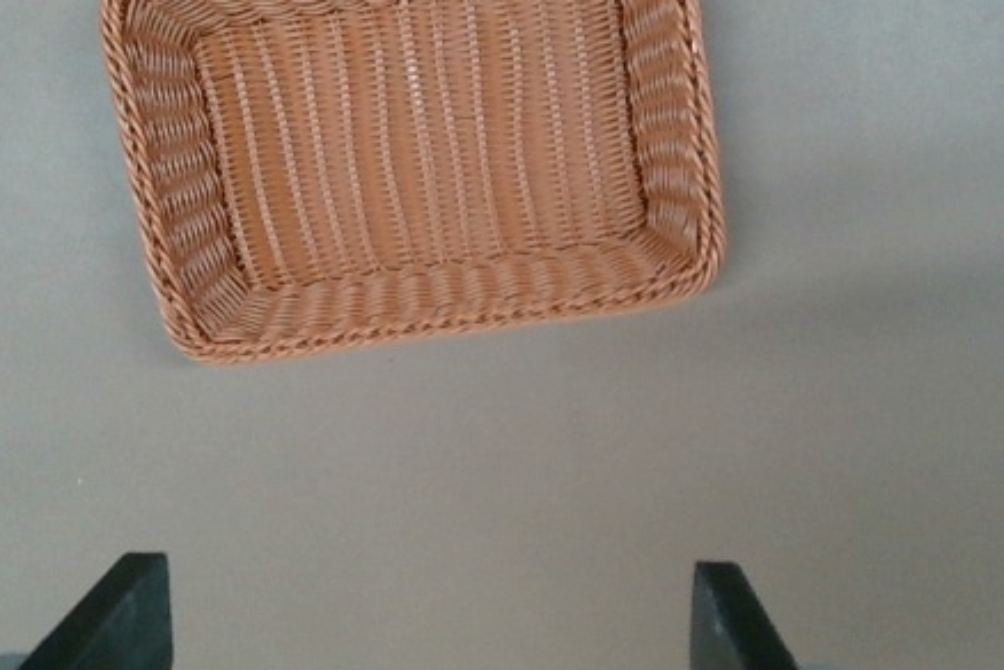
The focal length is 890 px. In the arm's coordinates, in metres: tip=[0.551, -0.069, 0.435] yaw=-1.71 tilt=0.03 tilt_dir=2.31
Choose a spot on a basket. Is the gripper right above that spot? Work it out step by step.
Basket: at (422, 125)
Spot straight below the gripper: (483, 307)
Offset right in the image ~ -0.038 m
Offset up in the image ~ 0.113 m
Image right, in the arm's axes = (cos(yaw), sin(yaw)) = (cos(-1.71), sin(-1.71)) = (-0.139, -0.990)
Image up, in the arm's axes = (-sin(yaw), cos(yaw)) = (0.990, -0.139)
Move = offset right * image right + offset up * image up = -0.038 * (-0.139, -0.990) + 0.113 * (0.990, -0.139) = (0.117, 0.022) m
Goal = tip + move = (0.551, -0.069) + (0.117, 0.022) = (0.668, -0.047) m
Length of the move = sqrt(0.117**2 + 0.022**2) = 0.119 m
Lined up (within 0.02 m)? 0.119 >= 0.02, so no
